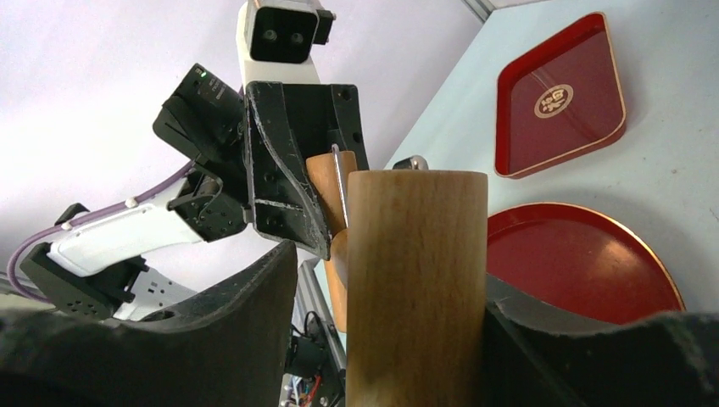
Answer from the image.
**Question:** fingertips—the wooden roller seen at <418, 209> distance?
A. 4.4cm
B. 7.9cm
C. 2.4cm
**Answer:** B. 7.9cm

